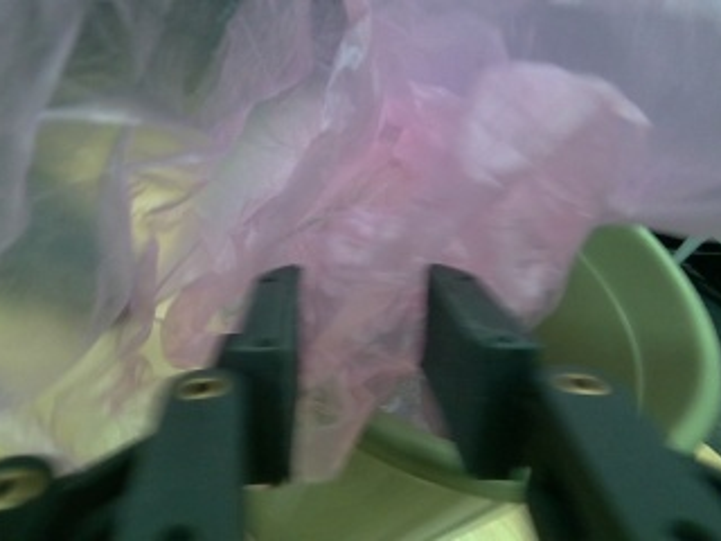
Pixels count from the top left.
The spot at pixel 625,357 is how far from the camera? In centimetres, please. Estimated at 23.2 centimetres.
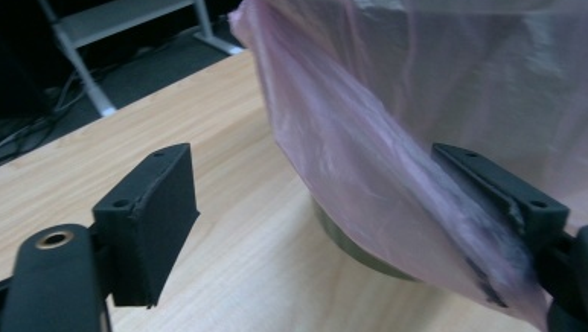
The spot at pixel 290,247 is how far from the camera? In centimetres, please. Estimated at 25.6 centimetres.
